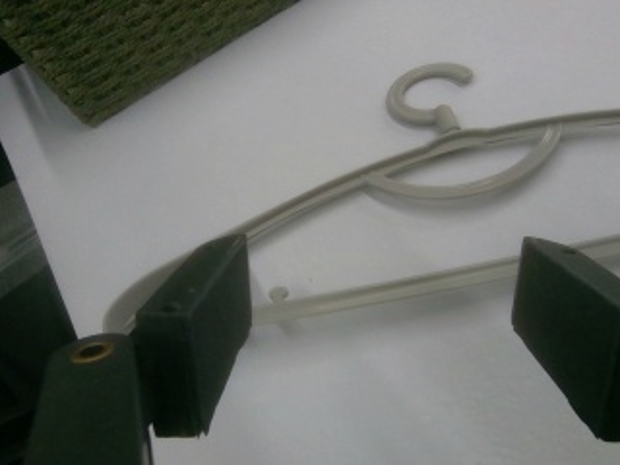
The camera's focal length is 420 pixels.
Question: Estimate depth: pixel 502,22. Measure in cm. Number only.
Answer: 32.4

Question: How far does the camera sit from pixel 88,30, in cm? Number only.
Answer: 34.5

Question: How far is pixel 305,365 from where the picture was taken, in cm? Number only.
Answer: 21.4

